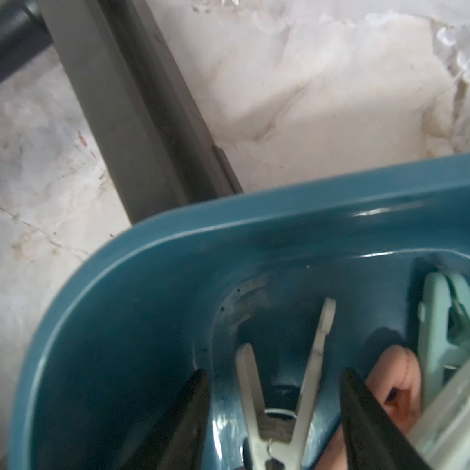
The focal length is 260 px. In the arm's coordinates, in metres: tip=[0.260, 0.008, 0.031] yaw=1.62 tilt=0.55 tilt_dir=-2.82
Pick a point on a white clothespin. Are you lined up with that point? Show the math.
White clothespin: at (306, 395)
Going straight down, the gripper lands at: (282, 366)
Offset right in the image ~ 0.011 m
Offset up in the image ~ -0.007 m
Image right, in the arm's axes = (cos(yaw), sin(yaw)) = (cos(1.62), sin(1.62)) = (-0.049, 0.999)
Image up, in the arm's axes = (-sin(yaw), cos(yaw)) = (-0.999, -0.049)
Move = offset right * image right + offset up * image up = 0.011 * (-0.049, 0.999) + (-0.007) * (-0.999, -0.049) = (0.006, 0.011) m
Goal = tip + move = (0.260, 0.008) + (0.006, 0.011) = (0.266, 0.019) m
Length of the move = sqrt(0.006**2 + 0.011**2) = 0.013 m
Lined up (within 0.02 m)? 0.013 < 0.02, so yes
